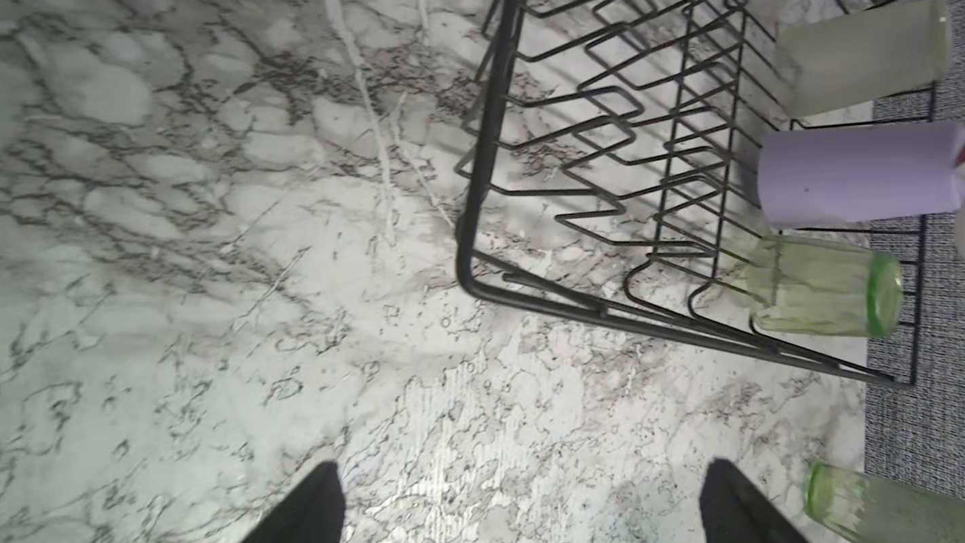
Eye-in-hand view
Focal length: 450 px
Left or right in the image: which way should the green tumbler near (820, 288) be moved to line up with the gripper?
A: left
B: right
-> A
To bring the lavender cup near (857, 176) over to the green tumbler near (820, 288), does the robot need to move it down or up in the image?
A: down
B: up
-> A
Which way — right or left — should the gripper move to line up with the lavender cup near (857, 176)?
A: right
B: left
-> A
